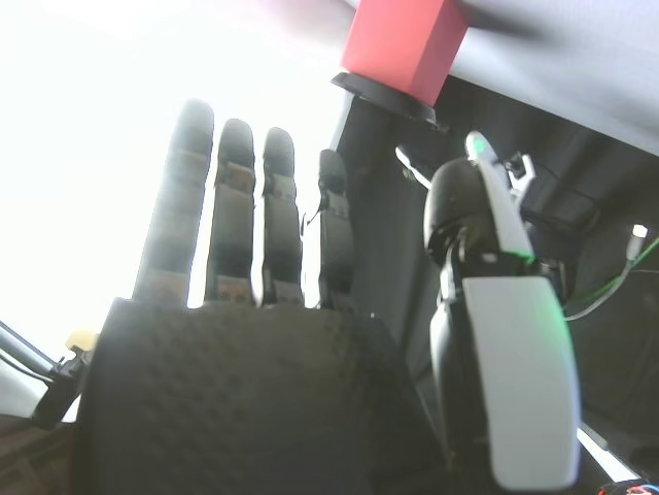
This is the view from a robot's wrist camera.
Distance of the point at (382, 85) from the lens? -> 43.0cm.
The point at (362, 20) to the point at (389, 41), how far? -> 5.4cm.
Between the point at (361, 58) and the point at (382, 85), how far is it? -> 7.6cm.
Range to the point at (361, 58)? -> 47.0cm.
Check whether the distance from the camera to the point at (362, 20) is below 97cm. -> Yes.
How far away does the point at (421, 38) sit from the point where this was shot? -> 42.6cm.
